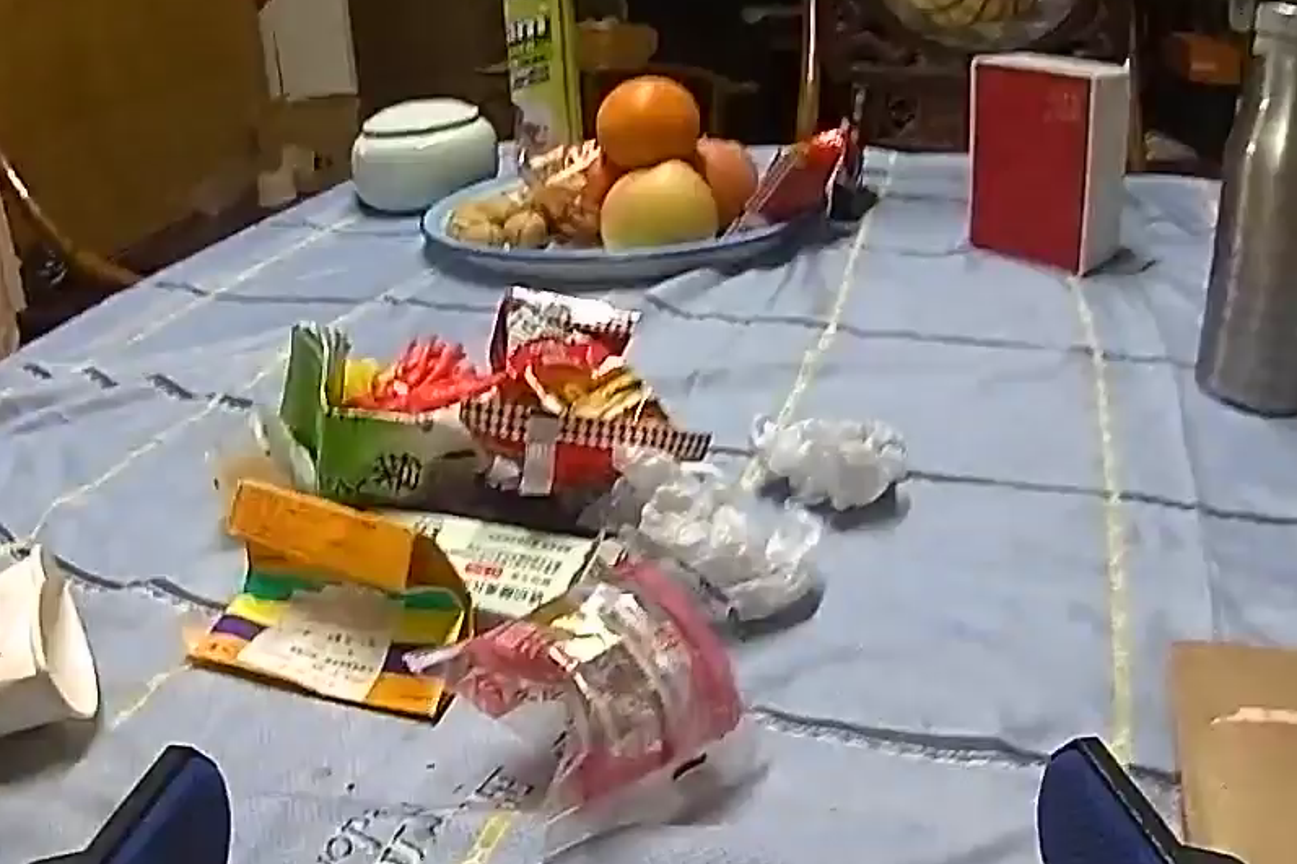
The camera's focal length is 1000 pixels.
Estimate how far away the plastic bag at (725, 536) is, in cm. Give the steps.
Real size: about 7.7 cm
Opposite edges: (621, 474), (813, 590)
Size in the image = sqrt((813 - 621)^2 + (590 - 474)^2) = 224 px
Distance = focal length * real size / size in the image = 1000 * 7.7 / 224 = 34.4 cm
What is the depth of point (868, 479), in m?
0.388
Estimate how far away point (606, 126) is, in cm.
68.0
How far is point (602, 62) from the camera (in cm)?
234.4
